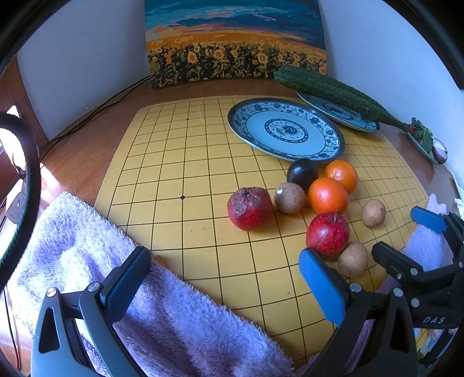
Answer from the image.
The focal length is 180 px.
1. Looking at a see-through print of this image from behind, is the brown fruit @ x=374, y=211 to the left or right of the red apple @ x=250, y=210?
Left.
2. If the red apple had been mistakenly moved to exactly where the brown fruit @ x=374, y=211 is, which way would it need to go back in the image, right or left?
Left.
